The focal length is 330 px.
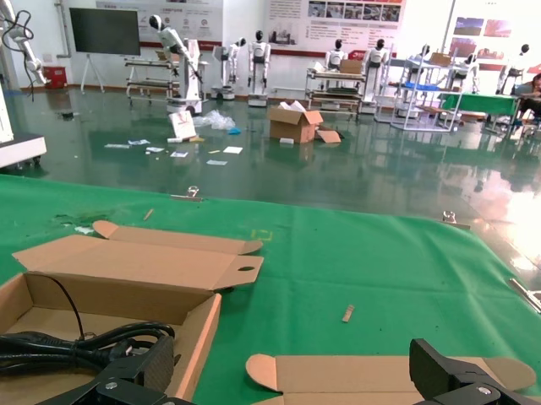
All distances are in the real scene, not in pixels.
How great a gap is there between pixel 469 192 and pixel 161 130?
3578 mm

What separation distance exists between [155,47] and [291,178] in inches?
160.18

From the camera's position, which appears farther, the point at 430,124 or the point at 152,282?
the point at 430,124

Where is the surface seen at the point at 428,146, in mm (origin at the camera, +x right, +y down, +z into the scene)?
(2046, -763, 4303)

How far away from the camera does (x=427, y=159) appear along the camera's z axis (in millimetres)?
3875

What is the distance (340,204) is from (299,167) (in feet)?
2.773

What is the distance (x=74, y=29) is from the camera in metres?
5.488

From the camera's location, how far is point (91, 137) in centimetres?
379.1

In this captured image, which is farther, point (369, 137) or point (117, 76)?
point (117, 76)

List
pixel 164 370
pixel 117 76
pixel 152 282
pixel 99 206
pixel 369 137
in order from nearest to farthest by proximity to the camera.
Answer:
pixel 164 370, pixel 152 282, pixel 99 206, pixel 369 137, pixel 117 76

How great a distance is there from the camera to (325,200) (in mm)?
2727

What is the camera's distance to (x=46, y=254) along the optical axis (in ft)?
1.480

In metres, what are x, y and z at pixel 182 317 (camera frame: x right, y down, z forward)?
(-0.110, 0.139, 0.404)

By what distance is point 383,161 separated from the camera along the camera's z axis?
3.681 m

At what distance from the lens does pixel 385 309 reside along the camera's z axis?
0.459 m

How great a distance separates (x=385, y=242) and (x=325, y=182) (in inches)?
97.27

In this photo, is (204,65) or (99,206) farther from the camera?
(204,65)

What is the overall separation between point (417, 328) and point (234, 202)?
1.509ft

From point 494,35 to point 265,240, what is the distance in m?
6.225

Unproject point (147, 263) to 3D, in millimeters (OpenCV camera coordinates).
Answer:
(-175, 83, 462)

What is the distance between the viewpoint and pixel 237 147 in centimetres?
385.1

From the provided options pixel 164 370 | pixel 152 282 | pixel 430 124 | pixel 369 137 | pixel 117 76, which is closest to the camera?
pixel 164 370

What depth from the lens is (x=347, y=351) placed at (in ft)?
1.271
